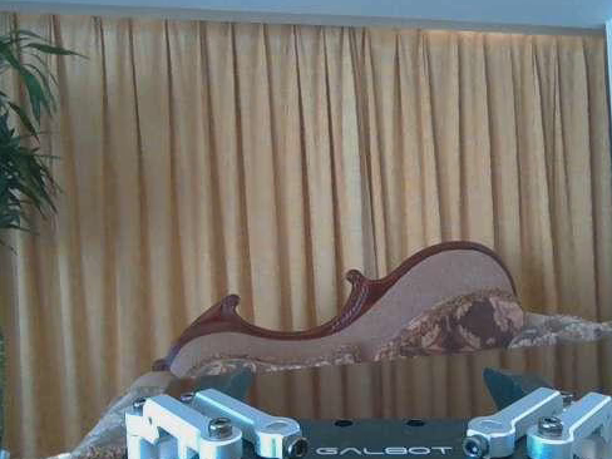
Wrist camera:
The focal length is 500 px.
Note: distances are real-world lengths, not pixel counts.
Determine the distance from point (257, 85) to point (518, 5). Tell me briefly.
Estimated: 1.42 metres.
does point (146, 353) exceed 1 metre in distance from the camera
Yep.
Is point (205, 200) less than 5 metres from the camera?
Yep.
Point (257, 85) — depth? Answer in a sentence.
It's 2.79 metres away.
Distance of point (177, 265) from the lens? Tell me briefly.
Around 2.70 metres.
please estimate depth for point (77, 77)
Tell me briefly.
2.68 metres from the camera.
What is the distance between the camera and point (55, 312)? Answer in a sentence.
Point (55, 312) sits about 2.59 metres away.
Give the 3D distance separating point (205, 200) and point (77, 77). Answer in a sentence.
My estimate is 0.89 metres.
